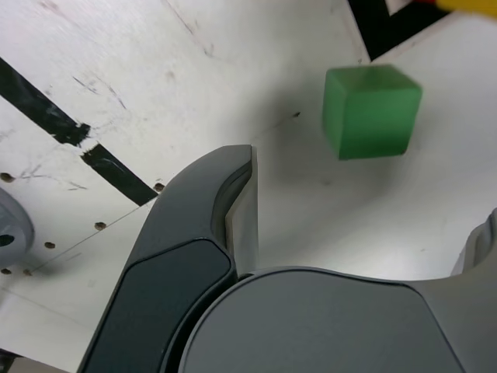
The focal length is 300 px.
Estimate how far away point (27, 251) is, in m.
0.252
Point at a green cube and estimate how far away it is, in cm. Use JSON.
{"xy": [371, 101], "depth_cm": 15.3}
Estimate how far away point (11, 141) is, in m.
0.194
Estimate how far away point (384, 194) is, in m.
0.244
